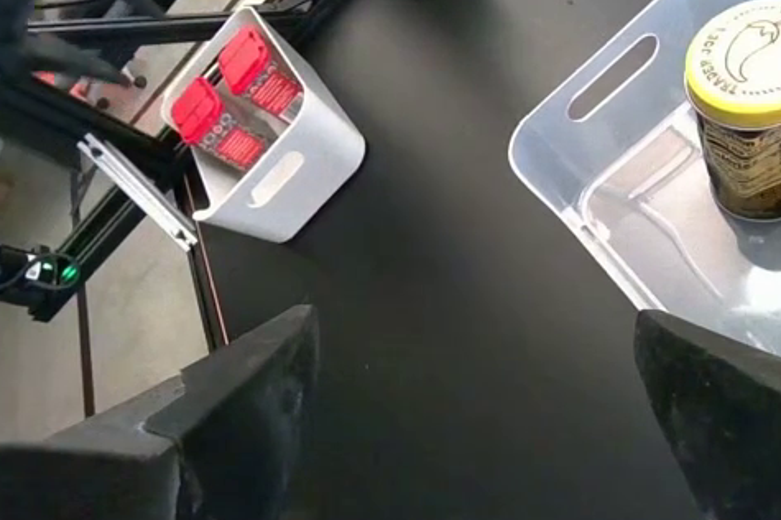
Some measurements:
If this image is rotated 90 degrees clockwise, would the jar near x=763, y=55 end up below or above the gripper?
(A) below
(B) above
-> (A)
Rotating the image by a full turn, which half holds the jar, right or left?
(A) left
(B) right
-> (B)
